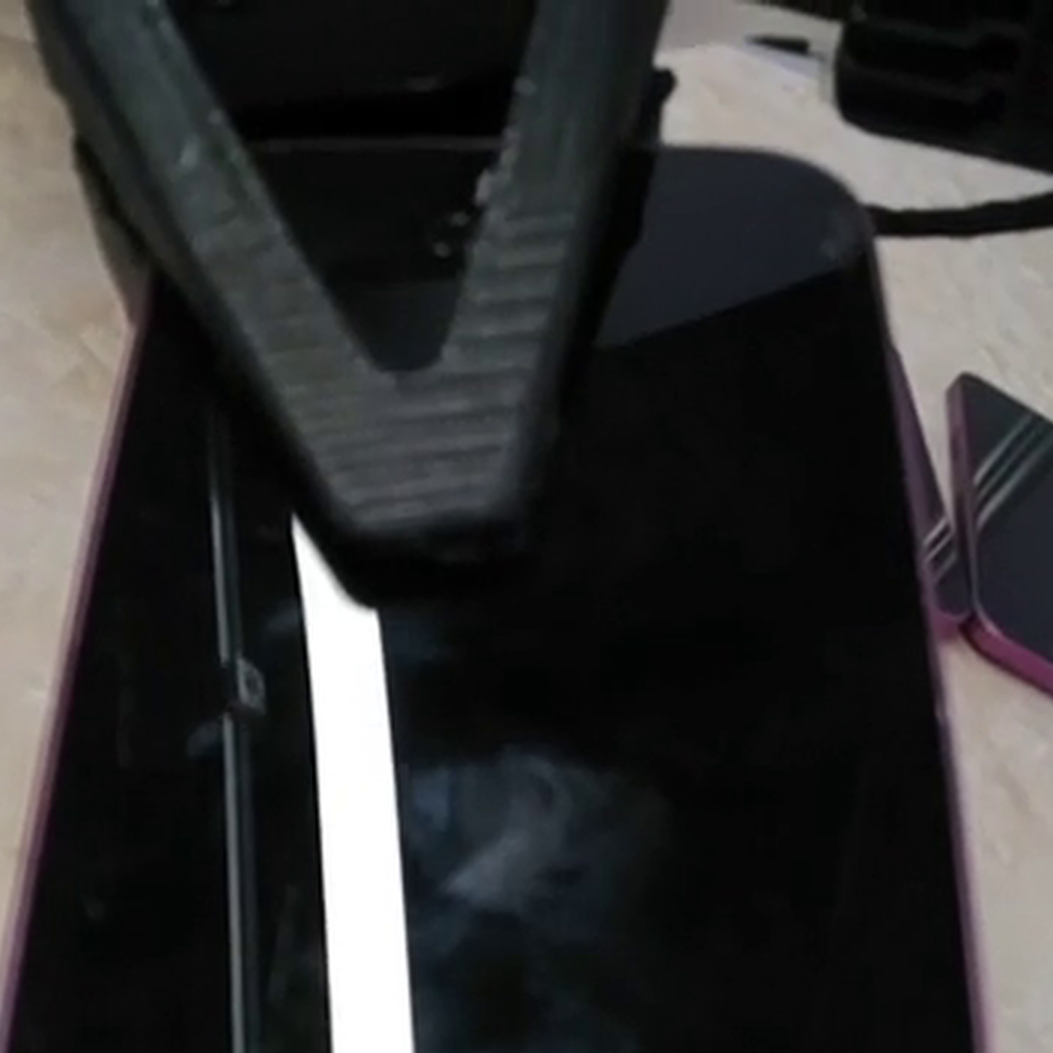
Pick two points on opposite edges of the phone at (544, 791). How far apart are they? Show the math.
Physical span ≈ 6.7 cm
Edges: (52, 791), (950, 791)
Span in pixels = 950 - 52 = 898 px
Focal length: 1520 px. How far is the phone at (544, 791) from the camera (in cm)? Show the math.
Depth = focal length · physical span / span in pixels = 1520 · 6.7 / 898 = 11.3 cm
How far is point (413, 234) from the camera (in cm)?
13.3
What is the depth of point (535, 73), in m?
0.129
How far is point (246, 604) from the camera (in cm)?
11.8
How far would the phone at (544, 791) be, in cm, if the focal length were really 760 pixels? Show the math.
Depth = focal length · physical span / span in pixels = 760 · 6.7 / 898 = 5.7 cm
